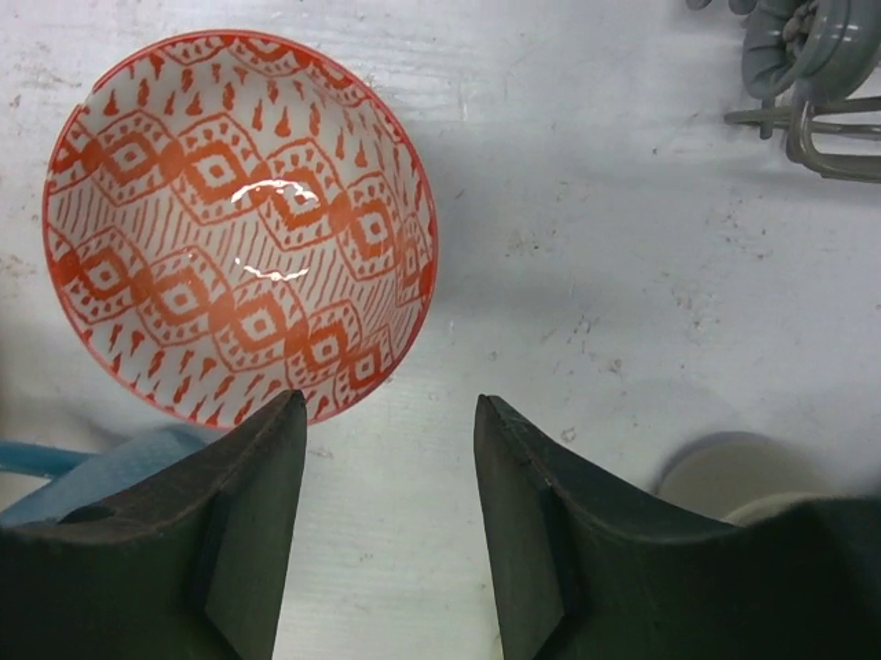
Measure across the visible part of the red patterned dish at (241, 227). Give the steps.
Physical size ≈ 11.6 cm
Opposite edges: (43, 229), (437, 229)
Apparent size = 437 - 43 = 394 px
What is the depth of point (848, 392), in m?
0.234
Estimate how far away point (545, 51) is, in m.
0.205
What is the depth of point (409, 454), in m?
0.252
